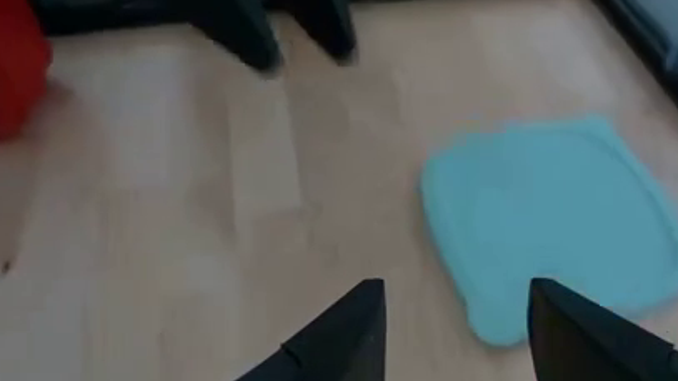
farther from lens, the spot at pixel 69,190 or the spot at pixel 112,316: The spot at pixel 69,190
farther from lens, the spot at pixel 510,7 or the spot at pixel 44,285: The spot at pixel 510,7
the spot at pixel 643,30 range from camera: 43.9 cm
